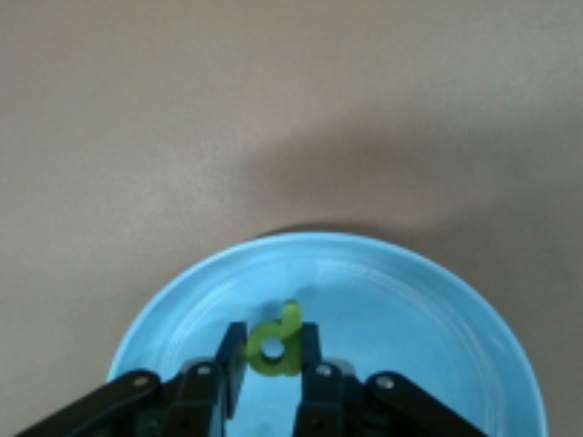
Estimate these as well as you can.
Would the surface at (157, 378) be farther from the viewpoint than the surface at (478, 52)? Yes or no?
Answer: No.
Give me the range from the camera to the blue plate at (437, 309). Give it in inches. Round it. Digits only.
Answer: 6
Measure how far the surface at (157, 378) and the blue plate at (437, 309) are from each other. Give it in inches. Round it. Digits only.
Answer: 5
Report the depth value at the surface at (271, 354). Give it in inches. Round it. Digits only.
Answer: 7
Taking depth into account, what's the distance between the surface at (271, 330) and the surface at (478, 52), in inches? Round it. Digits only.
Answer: 6
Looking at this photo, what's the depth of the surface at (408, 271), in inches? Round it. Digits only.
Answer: 6
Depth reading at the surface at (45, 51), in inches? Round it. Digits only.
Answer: 7
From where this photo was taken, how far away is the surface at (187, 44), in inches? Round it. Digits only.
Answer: 7
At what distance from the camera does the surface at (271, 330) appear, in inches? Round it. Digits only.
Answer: 6
